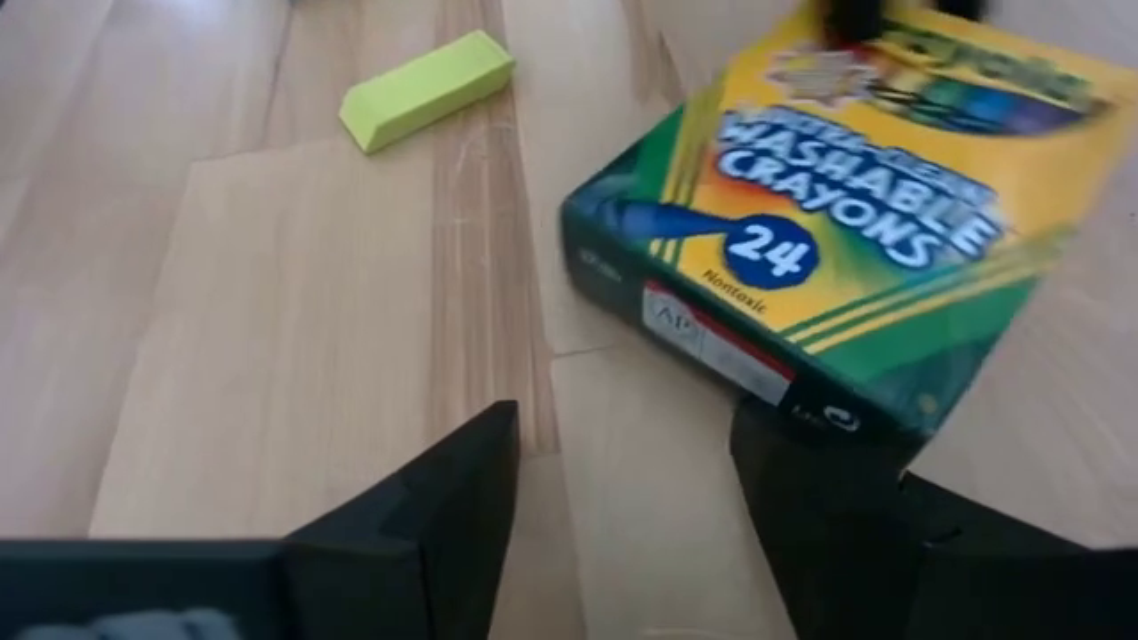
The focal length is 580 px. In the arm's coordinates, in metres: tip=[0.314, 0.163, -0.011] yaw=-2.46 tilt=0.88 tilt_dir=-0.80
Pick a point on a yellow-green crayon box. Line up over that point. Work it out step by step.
Yellow-green crayon box: pixel (827, 224)
Spot straight below the gripper: (628, 427)
Offset right in the picture: about 0.036 m
Offset up in the picture: about 0.024 m
Picture right, in the arm's axes = (cos(yaw), sin(yaw)) = (cos(-2.46), sin(-2.46)) = (-0.777, -0.630)
Picture up, in the arm's axes = (-sin(yaw), cos(yaw)) = (0.630, -0.777)
Move = offset right * picture right + offset up * picture up = 0.036 * (-0.777, -0.630) + 0.024 * (0.630, -0.777) = (-0.013, -0.041) m
New position = tip + move = (0.314, 0.163) + (-0.013, -0.041) = (0.301, 0.122) m
Length of the move = sqrt((-0.013)^2 + (-0.041)^2) = 0.043 m
Already lined up (within 0.02 m)? 0.043 >= 0.02, so no
